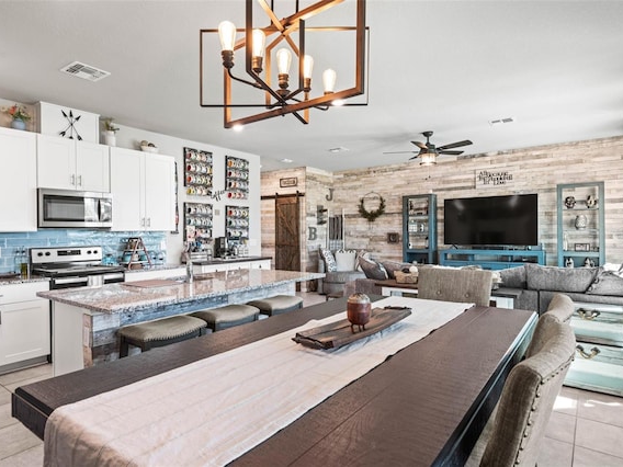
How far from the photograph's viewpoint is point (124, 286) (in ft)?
9.20

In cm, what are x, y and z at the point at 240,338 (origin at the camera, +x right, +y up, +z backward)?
(-30, -45, -165)

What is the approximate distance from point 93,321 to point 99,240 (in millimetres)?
2914

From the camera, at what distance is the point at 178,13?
8.53 ft

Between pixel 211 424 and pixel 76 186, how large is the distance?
14.0ft

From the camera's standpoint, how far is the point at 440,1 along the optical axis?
2521 mm

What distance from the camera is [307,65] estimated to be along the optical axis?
1992 mm

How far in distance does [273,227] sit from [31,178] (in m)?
5.45

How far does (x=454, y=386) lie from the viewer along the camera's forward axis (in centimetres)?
119

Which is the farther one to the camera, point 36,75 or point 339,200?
point 339,200

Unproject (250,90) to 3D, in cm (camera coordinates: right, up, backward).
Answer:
(-62, 145, -392)

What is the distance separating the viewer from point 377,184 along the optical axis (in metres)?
8.63

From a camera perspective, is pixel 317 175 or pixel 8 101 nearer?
pixel 8 101

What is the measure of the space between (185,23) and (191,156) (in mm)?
3326

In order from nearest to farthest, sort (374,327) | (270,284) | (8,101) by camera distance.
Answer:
1. (374,327)
2. (270,284)
3. (8,101)

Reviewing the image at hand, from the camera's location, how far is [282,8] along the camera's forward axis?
2565 mm

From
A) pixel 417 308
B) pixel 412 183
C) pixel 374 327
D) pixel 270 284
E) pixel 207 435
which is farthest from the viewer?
pixel 412 183

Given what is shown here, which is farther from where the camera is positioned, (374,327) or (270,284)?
(270,284)

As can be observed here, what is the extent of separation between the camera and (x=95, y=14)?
2575 millimetres

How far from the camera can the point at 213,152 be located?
6277mm

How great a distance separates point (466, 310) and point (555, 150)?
18.8ft

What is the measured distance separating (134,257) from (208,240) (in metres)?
1.29

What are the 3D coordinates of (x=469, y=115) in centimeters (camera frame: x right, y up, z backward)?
(198, 148, -490)
